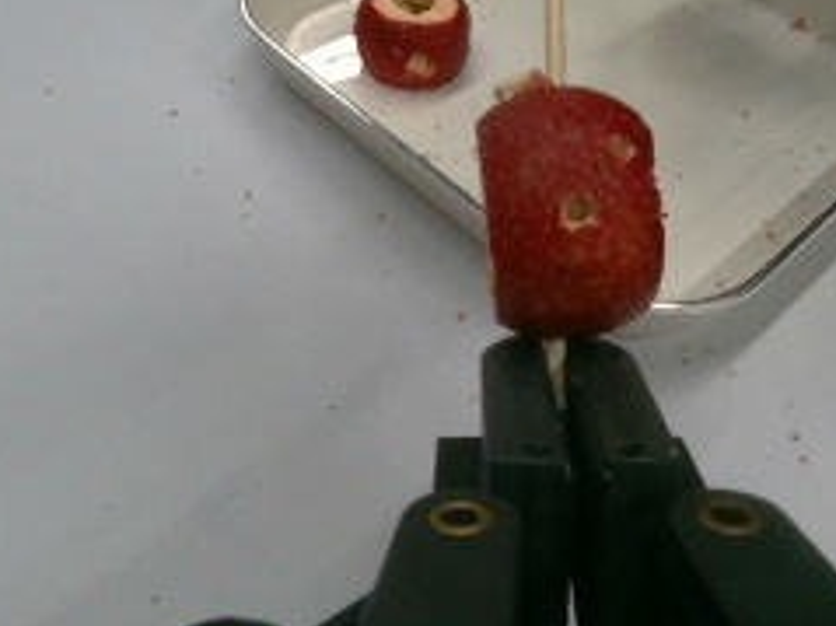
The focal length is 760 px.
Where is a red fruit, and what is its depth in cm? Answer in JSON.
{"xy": [414, 19], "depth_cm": 18.2}
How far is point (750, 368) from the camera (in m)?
0.159
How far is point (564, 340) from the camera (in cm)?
9.2
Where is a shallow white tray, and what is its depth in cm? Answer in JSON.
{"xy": [788, 75], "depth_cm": 21.4}
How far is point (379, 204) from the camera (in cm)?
17.6
